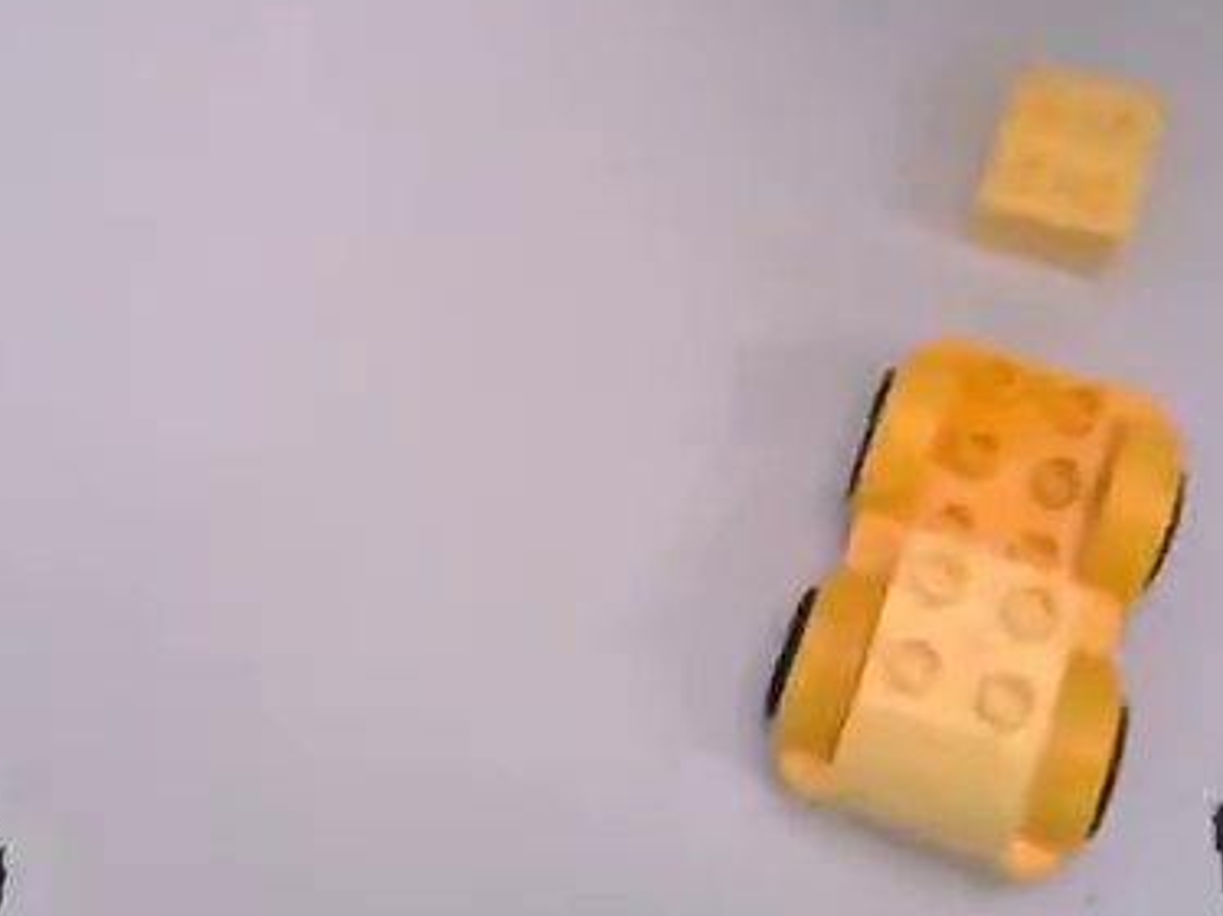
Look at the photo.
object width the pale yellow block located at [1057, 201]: 3 centimeters
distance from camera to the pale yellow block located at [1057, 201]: 27 centimeters
